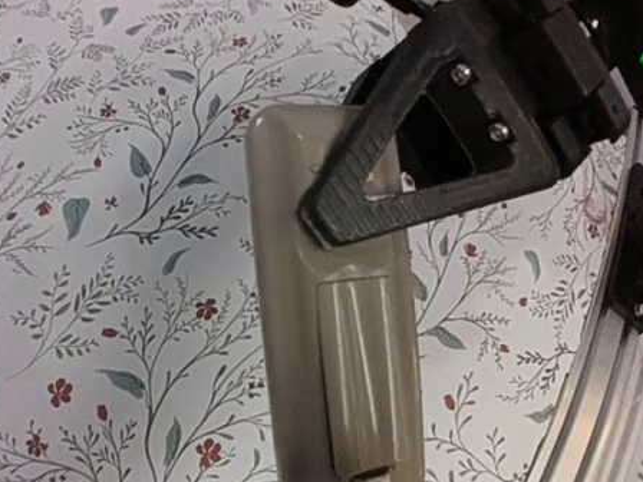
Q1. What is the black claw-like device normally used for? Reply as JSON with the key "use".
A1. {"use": "gripping and moving objects"}

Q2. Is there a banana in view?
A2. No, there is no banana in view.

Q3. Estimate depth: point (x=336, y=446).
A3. ~13.2 cm

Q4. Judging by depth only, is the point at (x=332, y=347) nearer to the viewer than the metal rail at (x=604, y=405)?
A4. yes

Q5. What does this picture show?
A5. A black gripper is over a long beige plastic object lying on a white surface patterned with flowers and leaves.

